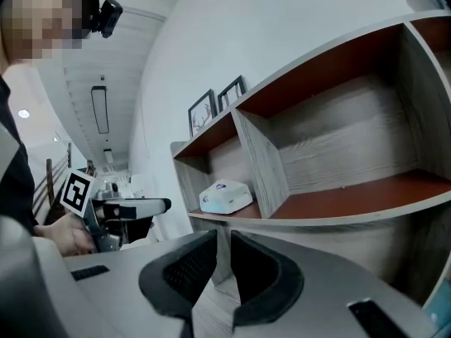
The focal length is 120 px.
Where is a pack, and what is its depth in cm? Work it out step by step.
Pixel: (227, 198)
Edges: (226, 179), (226, 214)
Apparent size = 214 - 179 = 35 px
Physical size ≈ 8.7 cm
Distance from the camera = focal length * physical size / apparent size = 120 * 8.7 / 35 = 29.8 cm
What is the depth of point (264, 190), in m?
0.211
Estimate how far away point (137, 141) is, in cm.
171.8
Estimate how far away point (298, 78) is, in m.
0.150
